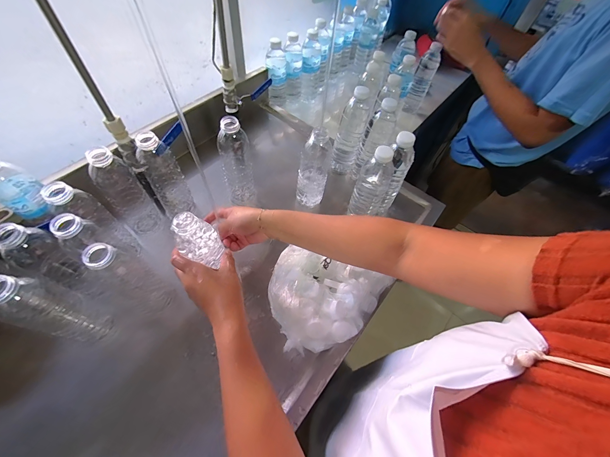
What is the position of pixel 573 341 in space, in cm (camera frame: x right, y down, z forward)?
(20.0, 8.4, 19.9)

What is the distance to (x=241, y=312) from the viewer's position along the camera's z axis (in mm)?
356

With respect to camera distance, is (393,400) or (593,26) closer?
(393,400)

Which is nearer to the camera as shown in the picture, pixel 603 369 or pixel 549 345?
pixel 603 369

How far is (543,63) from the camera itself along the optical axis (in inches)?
23.92

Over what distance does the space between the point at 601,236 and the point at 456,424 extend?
196mm

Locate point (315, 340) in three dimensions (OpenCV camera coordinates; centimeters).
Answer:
(1.7, 17.8, 42.7)

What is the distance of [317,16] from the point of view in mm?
815

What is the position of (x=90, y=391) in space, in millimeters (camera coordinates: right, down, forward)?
(-341, 259, 425)

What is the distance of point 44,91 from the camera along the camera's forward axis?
50.2 cm

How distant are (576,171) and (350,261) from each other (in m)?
2.300

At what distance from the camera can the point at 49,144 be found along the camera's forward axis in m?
0.548

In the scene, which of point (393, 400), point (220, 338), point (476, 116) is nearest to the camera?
point (393, 400)

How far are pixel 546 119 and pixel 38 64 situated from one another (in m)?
1.013

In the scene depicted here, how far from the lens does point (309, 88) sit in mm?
898

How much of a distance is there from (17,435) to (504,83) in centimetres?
111.5

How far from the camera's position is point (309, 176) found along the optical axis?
587mm

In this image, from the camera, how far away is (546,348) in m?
0.212

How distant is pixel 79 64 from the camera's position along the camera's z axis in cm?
37.9

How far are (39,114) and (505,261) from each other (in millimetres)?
793

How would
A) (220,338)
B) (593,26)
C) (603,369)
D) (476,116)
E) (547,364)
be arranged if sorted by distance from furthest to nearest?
(476,116)
(593,26)
(220,338)
(547,364)
(603,369)

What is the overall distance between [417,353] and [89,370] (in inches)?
20.15

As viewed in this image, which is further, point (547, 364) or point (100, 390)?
point (100, 390)
